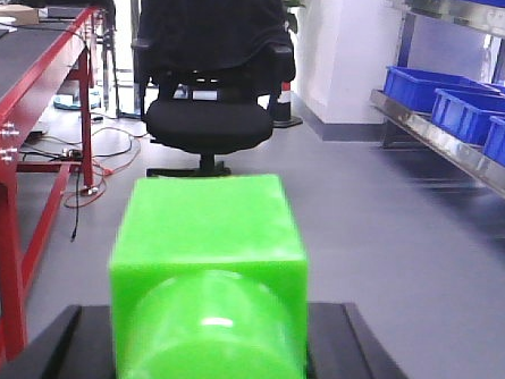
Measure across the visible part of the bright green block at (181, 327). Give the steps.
Actual span ≈ 3.0 cm
Endpoints: (114, 329), (305, 326)
Span in the image = √((305 − 114)² + (329 − 326)²) = 191 px
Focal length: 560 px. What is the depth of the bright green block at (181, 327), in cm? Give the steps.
Distance = focal length × actual span / span in the image = 560 × 3.0 / 191 = 8.8 cm
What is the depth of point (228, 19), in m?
2.30
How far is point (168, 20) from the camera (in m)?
2.27
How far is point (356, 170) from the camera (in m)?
2.81
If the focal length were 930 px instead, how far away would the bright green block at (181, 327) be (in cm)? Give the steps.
Distance = focal length × actual span / span in the image = 930 × 3.0 / 191 = 14.6 cm
